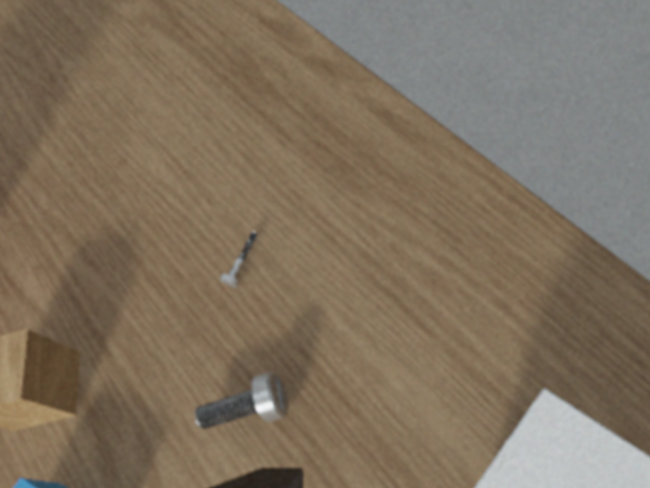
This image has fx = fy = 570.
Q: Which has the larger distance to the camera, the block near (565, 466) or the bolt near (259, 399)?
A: bolt
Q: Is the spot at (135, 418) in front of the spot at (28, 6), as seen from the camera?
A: Yes.
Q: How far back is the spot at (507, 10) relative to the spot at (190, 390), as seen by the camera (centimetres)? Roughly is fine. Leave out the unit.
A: 131
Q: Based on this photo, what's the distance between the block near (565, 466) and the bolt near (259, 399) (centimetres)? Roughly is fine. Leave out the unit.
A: 14
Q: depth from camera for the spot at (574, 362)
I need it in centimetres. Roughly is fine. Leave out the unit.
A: 24
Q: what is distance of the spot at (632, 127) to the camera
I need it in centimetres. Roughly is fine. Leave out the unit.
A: 131
